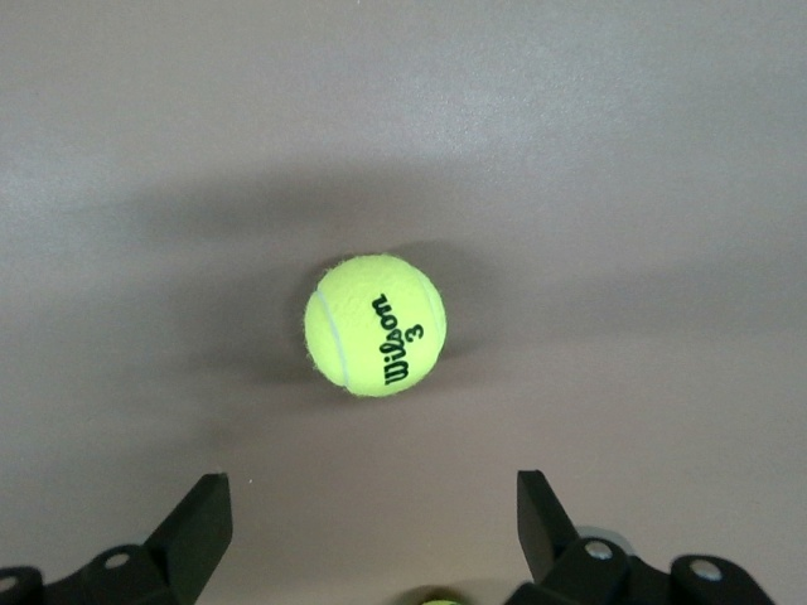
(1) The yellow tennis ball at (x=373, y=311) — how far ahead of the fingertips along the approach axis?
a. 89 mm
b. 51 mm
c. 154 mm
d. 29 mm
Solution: b.
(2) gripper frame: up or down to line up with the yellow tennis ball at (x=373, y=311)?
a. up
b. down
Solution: a.
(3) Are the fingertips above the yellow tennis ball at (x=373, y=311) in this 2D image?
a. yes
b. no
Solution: b.
